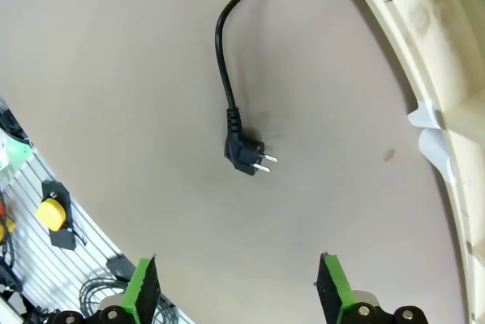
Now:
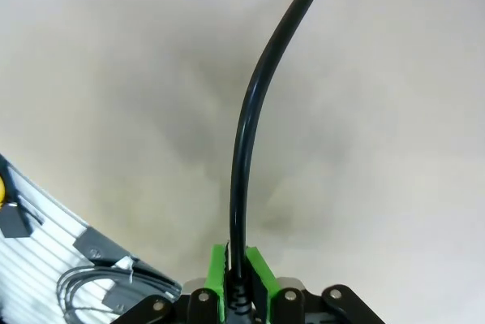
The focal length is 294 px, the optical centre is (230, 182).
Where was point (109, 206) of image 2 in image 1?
[158, 272]
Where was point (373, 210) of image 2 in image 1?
[275, 299]
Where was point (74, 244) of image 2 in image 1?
[106, 263]
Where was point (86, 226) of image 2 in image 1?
[117, 254]
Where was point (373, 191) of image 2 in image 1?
[276, 292]
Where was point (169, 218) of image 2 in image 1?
[184, 283]
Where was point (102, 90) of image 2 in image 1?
[170, 232]
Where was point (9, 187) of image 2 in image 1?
[68, 217]
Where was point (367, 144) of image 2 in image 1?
[276, 275]
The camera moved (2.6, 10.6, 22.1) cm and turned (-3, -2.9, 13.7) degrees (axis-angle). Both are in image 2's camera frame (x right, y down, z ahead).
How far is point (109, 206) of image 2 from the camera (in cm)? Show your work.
In image 1: (158, 272)
Lens distortion: too large to triangulate
Depth by eye: about 17.2 cm
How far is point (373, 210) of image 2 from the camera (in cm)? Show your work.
In image 1: (275, 299)
Lens distortion: too large to triangulate
Depth by eye: about 17.7 cm
